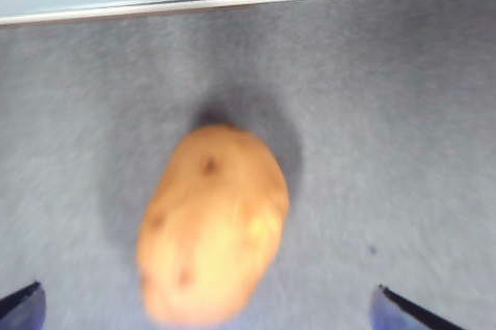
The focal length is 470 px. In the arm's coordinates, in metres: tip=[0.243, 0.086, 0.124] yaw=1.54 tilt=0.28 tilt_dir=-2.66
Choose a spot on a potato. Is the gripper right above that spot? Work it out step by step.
Potato: at (215, 215)
Spot straight below the gripper: (235, 247)
Gap right in the image: about -0.008 m
Gap up in the image: about 0.013 m
Image right, in the arm's axes = (cos(yaw), sin(yaw)) = (cos(1.54), sin(1.54)) = (0.031, 1.000)
Image up, in the arm's axes = (-sin(yaw), cos(yaw)) = (-1.000, 0.031)
Move = gap right * image right + gap up * image up = -0.008 * (0.031, 1.000) + 0.013 * (-1.000, 0.031) = (-0.013, -0.008) m
New position = tip + move = (0.243, 0.086) + (-0.013, -0.008) = (0.230, 0.078) m
Distance to move = sqrt((-0.013)^2 + (-0.008)^2) = 0.015 m
Lined up (within 0.02 m)? 0.015 < 0.02, so yes
